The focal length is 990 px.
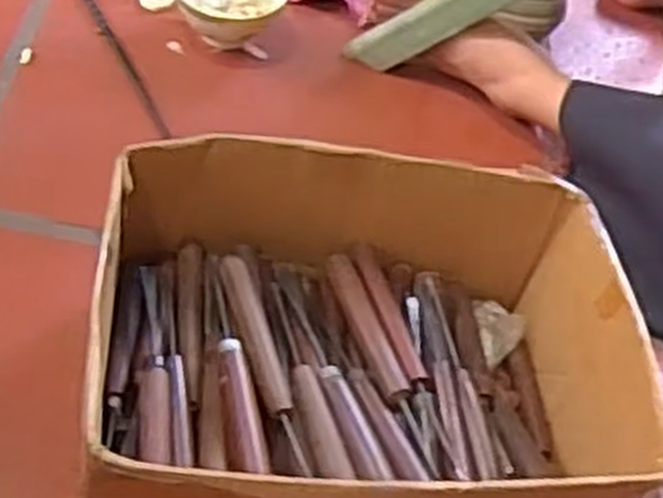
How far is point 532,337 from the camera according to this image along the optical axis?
0.748 m

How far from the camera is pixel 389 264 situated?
75.0cm

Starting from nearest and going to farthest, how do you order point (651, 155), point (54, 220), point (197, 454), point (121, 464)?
point (121, 464)
point (197, 454)
point (54, 220)
point (651, 155)

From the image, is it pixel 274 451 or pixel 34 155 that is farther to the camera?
pixel 34 155

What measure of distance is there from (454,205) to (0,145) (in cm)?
39.3

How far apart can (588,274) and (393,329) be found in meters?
0.135

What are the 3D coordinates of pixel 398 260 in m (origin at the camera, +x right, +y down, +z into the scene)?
(0.050, 0.009, 0.757)

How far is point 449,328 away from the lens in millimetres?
724

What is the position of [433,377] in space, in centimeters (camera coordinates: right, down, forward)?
(6.8, 8.6, 66.9)

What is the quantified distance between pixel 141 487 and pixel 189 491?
25 millimetres

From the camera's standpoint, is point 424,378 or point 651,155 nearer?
point 424,378

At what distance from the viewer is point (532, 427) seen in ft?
2.321

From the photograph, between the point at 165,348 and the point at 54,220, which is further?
the point at 54,220

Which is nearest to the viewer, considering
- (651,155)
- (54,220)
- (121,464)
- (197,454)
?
(121,464)

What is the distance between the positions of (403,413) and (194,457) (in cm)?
14.0

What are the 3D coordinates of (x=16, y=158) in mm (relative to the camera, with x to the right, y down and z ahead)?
(-267, -77, 818)

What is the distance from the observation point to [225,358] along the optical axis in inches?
25.48

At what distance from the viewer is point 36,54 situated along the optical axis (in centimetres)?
94.0

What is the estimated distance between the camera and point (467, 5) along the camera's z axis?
0.937 metres

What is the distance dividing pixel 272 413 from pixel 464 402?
0.130m

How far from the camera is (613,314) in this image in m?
0.642

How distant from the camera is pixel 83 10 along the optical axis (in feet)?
3.279

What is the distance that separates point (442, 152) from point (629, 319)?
0.349 m
